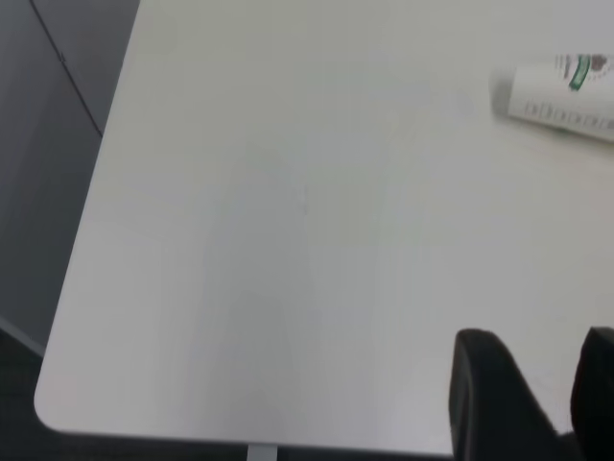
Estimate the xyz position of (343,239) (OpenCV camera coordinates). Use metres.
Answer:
(0.029, 0.002, 0.564)

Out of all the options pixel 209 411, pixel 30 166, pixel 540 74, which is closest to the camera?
pixel 209 411

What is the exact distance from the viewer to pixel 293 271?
1.807ft

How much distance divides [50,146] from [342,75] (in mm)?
596

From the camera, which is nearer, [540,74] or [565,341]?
[565,341]

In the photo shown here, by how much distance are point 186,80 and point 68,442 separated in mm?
914

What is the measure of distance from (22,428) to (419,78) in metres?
1.111

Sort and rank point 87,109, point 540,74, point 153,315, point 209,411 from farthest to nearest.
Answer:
point 87,109 → point 540,74 → point 153,315 → point 209,411

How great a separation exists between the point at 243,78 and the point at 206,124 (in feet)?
0.234

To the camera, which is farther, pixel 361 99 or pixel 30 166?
pixel 30 166

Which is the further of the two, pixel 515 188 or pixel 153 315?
pixel 515 188

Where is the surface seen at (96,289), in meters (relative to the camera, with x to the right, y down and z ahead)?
(-0.201, 0.048, 0.548)

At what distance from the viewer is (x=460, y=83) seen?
643 millimetres

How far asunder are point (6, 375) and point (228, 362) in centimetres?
101.6

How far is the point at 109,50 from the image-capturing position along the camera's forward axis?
1.125 metres

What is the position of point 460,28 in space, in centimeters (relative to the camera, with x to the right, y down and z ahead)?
(16.7, -23.9, 67.6)

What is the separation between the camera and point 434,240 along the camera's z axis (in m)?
0.561

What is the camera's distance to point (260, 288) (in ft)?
1.785

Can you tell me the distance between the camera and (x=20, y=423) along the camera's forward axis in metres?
1.258

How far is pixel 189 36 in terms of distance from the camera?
0.682m

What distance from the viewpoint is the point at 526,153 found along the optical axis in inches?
23.67

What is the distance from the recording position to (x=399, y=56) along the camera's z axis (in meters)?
0.662

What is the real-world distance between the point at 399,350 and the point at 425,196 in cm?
15.9
